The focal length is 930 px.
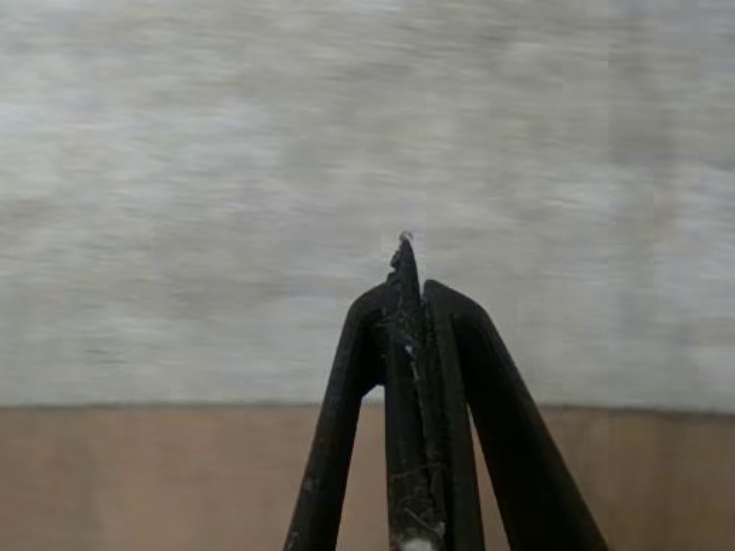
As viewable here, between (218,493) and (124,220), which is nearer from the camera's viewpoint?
(124,220)

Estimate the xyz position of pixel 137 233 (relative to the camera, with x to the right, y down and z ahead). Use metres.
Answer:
(-0.123, -0.022, 0.491)

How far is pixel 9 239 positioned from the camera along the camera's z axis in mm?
493

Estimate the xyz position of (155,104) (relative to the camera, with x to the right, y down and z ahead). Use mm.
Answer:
(-108, -86, 473)

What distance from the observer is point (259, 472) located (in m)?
0.535

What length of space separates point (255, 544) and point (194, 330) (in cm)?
14.3

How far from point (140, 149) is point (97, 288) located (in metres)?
0.081

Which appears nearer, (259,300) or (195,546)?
(259,300)

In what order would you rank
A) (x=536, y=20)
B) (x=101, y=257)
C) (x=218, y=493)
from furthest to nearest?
1. (x=218, y=493)
2. (x=101, y=257)
3. (x=536, y=20)

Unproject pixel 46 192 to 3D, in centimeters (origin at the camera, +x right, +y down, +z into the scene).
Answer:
(-17.0, -4.3, 48.6)

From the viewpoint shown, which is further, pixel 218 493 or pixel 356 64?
pixel 218 493

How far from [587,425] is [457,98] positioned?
0.654 ft

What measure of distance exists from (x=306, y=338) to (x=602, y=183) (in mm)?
175

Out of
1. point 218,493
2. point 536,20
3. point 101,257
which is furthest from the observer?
point 218,493

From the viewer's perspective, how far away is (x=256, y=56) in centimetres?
46.6

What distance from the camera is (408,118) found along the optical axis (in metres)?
0.473

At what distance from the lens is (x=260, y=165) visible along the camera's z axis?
0.480m

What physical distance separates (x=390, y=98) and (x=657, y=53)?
13.2 centimetres

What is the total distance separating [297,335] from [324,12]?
16.8 centimetres

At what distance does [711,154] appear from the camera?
0.472 metres

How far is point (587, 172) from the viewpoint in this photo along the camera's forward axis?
0.478m

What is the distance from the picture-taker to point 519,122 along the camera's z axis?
18.63 inches

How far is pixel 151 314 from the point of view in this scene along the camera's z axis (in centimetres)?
50.2
